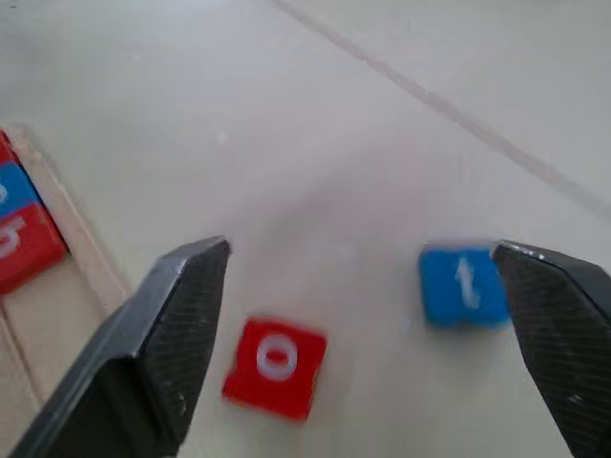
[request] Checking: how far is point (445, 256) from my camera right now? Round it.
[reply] 13 cm
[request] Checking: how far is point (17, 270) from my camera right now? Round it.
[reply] 14 cm
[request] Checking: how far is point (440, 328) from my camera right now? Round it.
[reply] 13 cm
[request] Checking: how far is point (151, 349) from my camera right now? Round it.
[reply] 6 cm
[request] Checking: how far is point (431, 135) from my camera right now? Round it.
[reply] 17 cm
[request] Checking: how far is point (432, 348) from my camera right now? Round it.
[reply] 12 cm
